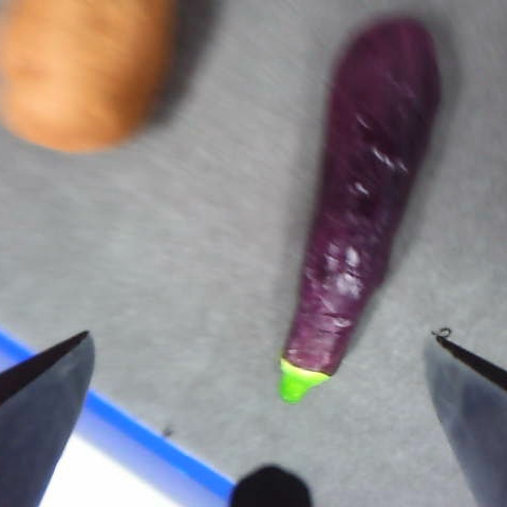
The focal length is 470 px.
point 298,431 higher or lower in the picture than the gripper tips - Lower.
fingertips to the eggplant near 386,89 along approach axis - 6.9 cm.
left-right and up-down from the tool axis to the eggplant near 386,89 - Right: 4.5 cm / up: 6.5 cm.
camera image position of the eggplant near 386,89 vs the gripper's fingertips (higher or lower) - Higher.
